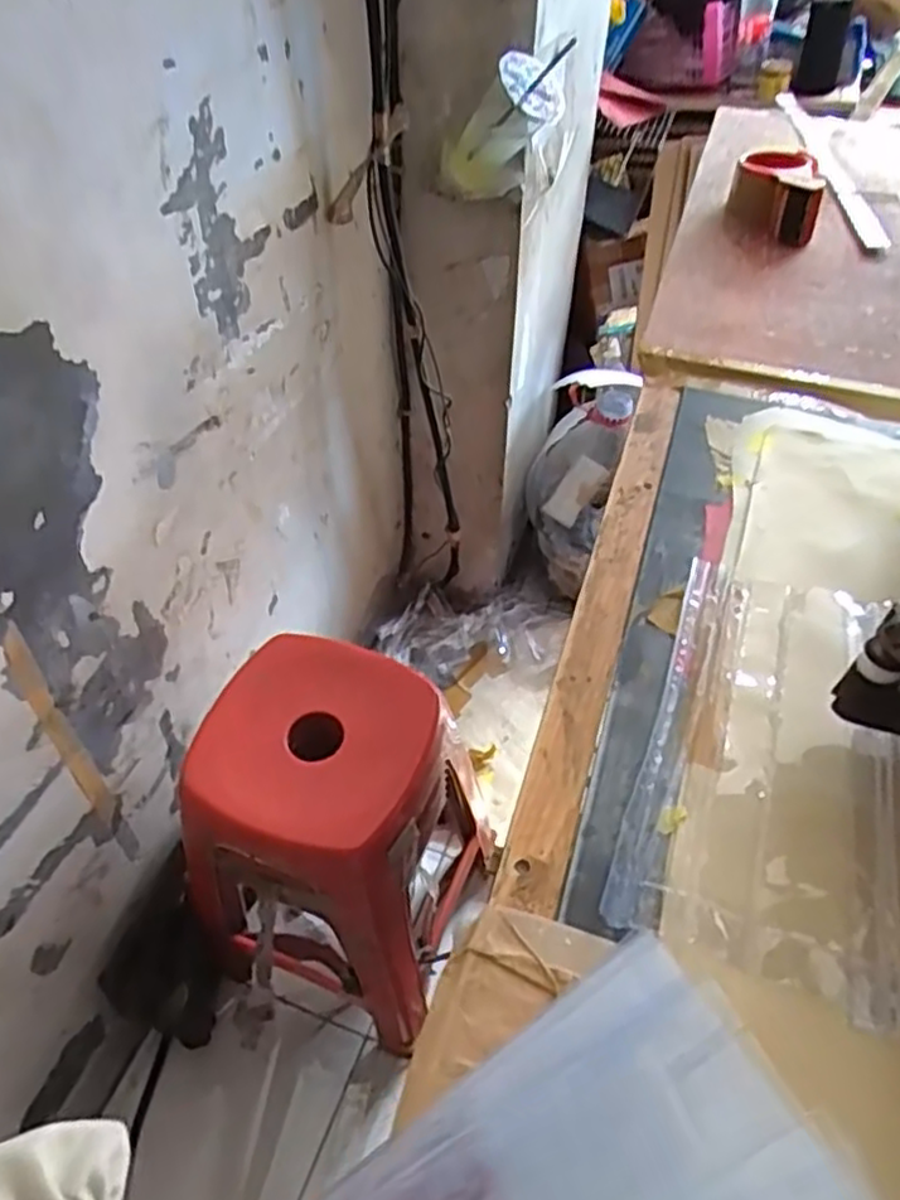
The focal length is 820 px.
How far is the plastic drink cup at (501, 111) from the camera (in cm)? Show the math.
Edge pixels: (560, 40), (468, 200)
Actual size ~ 24.0 cm
Apparent size = sqrt((560 - 468)**2 + (200 - 40)**2) = 185 px
Depth = focal length * actual size / apparent size = 820 * 24.0 / 185 = 106.4 cm
